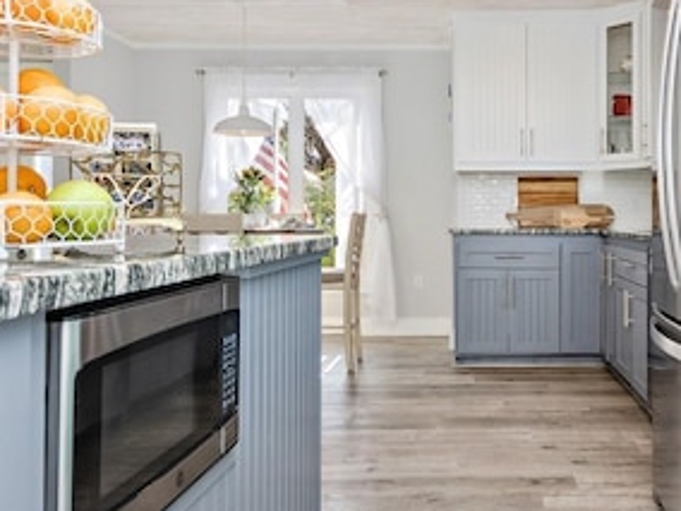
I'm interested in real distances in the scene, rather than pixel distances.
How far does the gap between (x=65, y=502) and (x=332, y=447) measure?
287 cm

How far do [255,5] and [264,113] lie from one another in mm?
1485

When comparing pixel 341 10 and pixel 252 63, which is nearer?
pixel 341 10

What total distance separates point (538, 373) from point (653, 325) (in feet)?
8.97

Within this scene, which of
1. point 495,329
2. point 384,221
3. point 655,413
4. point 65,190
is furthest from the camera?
point 384,221

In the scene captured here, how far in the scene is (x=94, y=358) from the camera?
35.8 inches

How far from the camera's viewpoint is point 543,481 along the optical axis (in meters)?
3.03

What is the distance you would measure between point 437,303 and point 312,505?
517cm

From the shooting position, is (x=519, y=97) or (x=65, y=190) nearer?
(x=65, y=190)

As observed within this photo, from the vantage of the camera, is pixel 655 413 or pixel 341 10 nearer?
pixel 655 413

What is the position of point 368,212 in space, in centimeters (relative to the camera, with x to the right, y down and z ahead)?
(26, -38, 711)

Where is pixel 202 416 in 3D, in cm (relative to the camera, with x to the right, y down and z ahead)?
(-19, 24, 127)

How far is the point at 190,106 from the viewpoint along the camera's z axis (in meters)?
7.51

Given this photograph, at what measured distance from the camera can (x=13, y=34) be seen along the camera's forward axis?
1.12 meters

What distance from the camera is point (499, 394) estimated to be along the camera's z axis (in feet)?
15.1

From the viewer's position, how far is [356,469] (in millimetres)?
3335

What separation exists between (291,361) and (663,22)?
160cm

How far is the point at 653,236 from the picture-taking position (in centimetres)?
254

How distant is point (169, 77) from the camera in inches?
295

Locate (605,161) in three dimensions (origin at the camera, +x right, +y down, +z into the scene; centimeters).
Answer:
(190, -67, 561)

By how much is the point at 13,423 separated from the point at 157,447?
1.13 ft

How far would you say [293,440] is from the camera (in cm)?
188

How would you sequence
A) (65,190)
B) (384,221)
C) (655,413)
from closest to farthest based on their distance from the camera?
(65,190), (655,413), (384,221)
